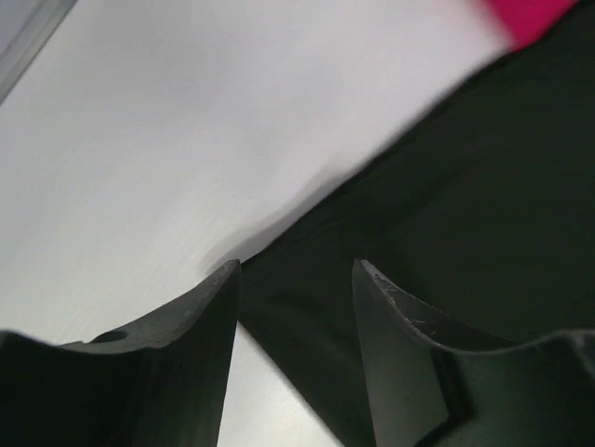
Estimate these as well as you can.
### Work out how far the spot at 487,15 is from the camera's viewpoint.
Close to 0.244 m.

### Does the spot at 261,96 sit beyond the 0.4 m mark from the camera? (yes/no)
No

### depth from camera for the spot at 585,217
It's 0.259 m away.

